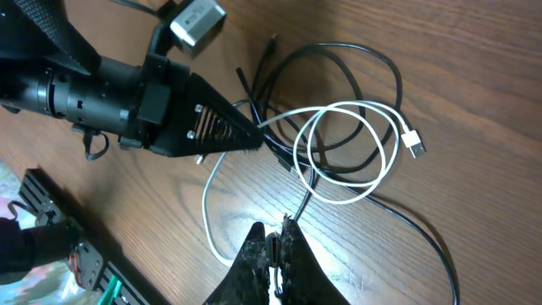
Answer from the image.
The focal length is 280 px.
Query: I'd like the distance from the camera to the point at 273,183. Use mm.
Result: 340 mm
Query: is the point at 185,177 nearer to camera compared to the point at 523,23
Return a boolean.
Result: false
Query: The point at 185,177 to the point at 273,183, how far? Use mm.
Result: 141 mm
